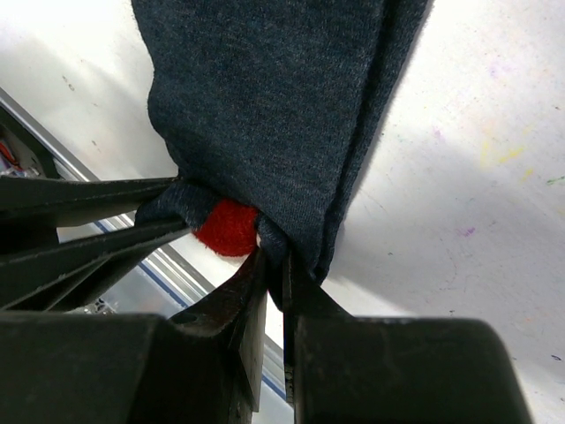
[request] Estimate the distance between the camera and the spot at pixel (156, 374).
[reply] 43 mm
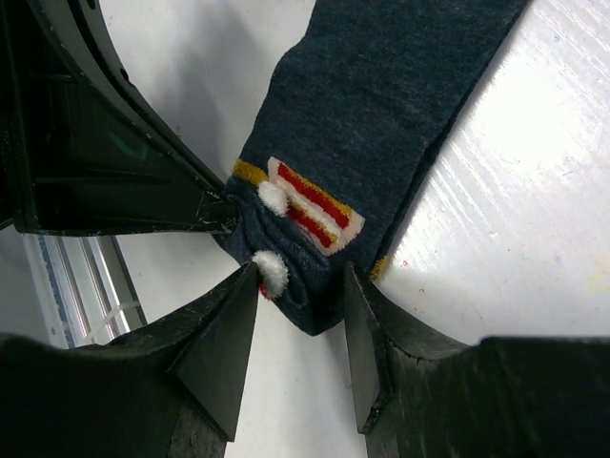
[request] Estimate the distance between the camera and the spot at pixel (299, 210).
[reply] 160 mm
